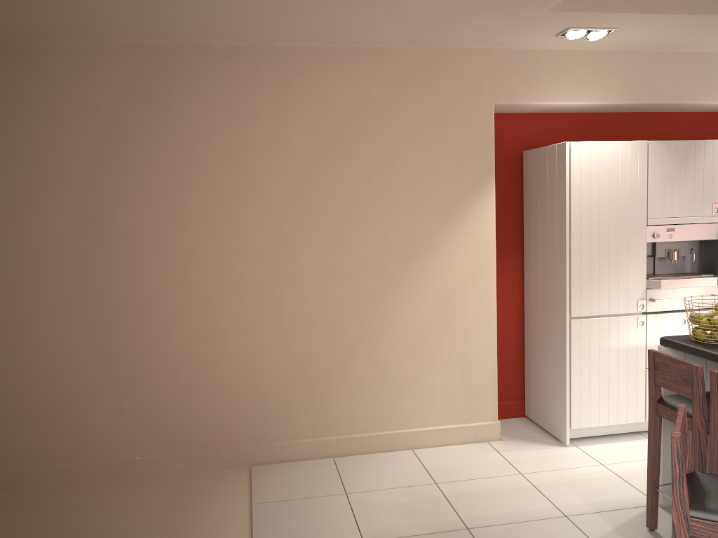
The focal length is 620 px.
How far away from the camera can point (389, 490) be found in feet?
13.3

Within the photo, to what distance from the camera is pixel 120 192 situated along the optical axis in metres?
4.24

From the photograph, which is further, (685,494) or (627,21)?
(627,21)

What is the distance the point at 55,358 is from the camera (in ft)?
13.9

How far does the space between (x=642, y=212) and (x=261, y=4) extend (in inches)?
121

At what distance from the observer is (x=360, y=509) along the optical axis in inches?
150

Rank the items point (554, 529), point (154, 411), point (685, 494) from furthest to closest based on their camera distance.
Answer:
1. point (154, 411)
2. point (554, 529)
3. point (685, 494)

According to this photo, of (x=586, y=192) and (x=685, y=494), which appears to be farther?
(x=586, y=192)

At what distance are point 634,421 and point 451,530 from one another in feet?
6.63

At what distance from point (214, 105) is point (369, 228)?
1394 mm

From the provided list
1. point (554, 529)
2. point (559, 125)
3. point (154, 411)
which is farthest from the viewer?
point (559, 125)

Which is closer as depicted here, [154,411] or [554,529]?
[554,529]

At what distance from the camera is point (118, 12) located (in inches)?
141

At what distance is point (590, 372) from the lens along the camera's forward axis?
15.3 feet

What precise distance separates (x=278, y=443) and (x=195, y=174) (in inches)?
79.9

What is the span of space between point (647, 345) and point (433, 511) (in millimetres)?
2174

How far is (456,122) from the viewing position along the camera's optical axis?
15.1 ft

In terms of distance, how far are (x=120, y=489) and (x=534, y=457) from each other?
2.92 meters

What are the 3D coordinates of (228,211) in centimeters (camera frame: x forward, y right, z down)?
(438, -92, -38)

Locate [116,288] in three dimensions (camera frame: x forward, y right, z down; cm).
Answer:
(429, -167, 16)

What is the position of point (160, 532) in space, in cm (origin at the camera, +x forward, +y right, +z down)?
(365, -116, 157)

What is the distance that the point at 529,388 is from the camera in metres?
5.25

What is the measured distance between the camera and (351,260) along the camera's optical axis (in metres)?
4.56
